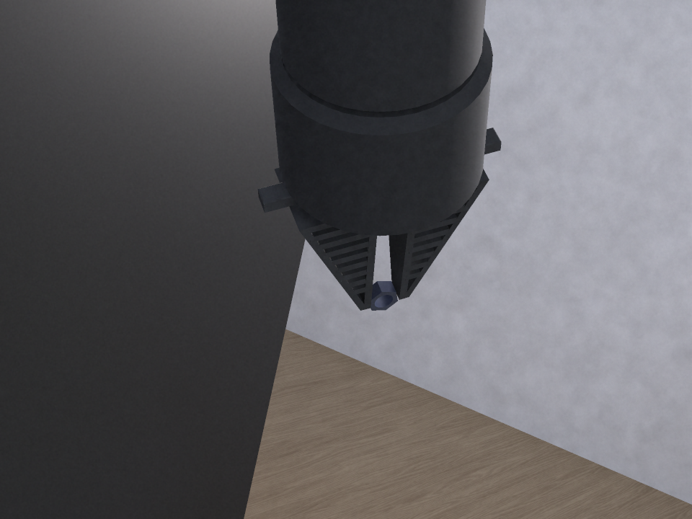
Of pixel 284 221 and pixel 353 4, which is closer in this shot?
pixel 353 4

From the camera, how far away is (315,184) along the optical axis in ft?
1.557

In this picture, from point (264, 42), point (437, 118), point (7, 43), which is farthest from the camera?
point (264, 42)

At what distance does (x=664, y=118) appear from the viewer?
2741 mm

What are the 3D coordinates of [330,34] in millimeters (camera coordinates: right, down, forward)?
(-5, -73, 417)

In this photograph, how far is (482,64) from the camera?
1.502 feet

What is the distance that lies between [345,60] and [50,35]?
29.1 centimetres

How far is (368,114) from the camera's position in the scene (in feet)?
1.449

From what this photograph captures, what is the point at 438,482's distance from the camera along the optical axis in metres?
2.659

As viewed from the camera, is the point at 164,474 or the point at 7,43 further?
the point at 164,474

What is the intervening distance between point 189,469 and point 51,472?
12.5 cm

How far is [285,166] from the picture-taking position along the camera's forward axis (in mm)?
488

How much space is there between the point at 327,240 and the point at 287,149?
0.054 meters

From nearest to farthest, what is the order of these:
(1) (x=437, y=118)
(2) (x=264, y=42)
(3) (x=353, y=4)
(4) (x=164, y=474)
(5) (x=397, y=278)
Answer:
(3) (x=353, y=4) → (1) (x=437, y=118) → (5) (x=397, y=278) → (2) (x=264, y=42) → (4) (x=164, y=474)

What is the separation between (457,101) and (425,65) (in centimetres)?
2.7

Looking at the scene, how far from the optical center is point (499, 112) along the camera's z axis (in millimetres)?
2932

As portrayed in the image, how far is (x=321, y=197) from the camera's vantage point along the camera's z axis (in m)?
0.477

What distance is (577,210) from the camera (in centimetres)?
287.0

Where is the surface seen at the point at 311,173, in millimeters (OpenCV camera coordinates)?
(-13, -32, 471)

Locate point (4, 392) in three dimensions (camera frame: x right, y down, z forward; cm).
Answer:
(-19.4, 7.6, 72.8)

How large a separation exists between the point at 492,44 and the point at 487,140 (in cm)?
245.3

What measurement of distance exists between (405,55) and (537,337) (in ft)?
8.505

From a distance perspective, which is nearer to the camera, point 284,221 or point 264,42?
point 264,42
